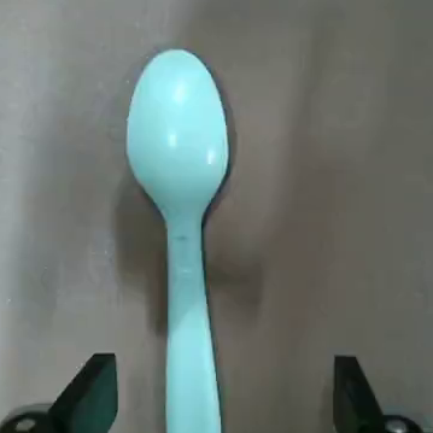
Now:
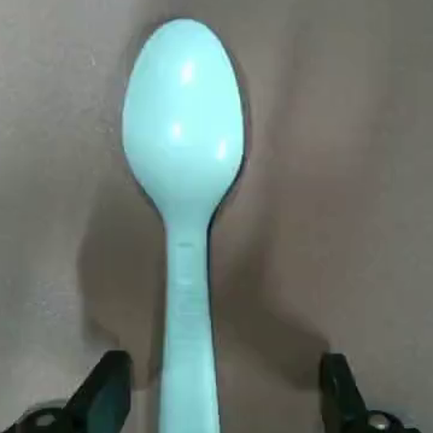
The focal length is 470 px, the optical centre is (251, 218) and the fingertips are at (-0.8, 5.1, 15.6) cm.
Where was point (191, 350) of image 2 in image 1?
[191, 326]
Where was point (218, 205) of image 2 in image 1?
[210, 205]
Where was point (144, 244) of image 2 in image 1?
[148, 236]
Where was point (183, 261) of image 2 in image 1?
[181, 252]
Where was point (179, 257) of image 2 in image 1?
[177, 249]
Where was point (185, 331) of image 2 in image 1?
[185, 310]
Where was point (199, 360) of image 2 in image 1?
[198, 334]
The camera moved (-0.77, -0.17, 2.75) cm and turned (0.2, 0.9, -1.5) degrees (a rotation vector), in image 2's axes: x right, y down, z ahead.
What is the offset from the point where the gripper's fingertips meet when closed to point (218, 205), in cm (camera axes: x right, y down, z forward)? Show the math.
Same point in image 1: (210, 205)
Lens distortion: small, but there's too little parallax to triangulate reliably
Estimated depth ≈ 14.2 cm
Right of the camera = (x - centre x) · depth / focal length = (218 - 251) · 14.2 / 470 = -1.0 cm
Down from the camera = (y - centre y) · depth / focal length = (205 - 218) · 14.2 / 470 = -0.4 cm
Offset = (right, down, depth) - fingertips = (-1.0, -0.4, 14.2) - (-0.8, 5.1, 15.6) = (-0.2, -5.5, -1.4) cm
Between the fingers? no
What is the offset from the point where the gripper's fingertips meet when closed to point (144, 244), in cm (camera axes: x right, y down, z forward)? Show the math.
Same point in image 1: (148, 236)
Lens distortion: small
Corrected for the turn = (148, 236) rotated by (-0.2, -0.9, 1.5) degrees = (140, 235)
Parallax in y = 235 - 244 = -9 px, too small to triangulate
Estimated depth ≈ 14.5 cm
Right of the camera = (x - centre x) · depth / focal length = (144 - 251) · 14.5 / 470 = -3.3 cm
Down from the camera = (y - centre y) · depth / focal length = (244 - 218) · 14.5 / 470 = 0.8 cm
Offset = (right, down, depth) - fingertips = (-3.3, 0.8, 14.5) - (-0.8, 5.1, 15.6) = (-2.5, -4.3, -1.1) cm
Between the fingers? no
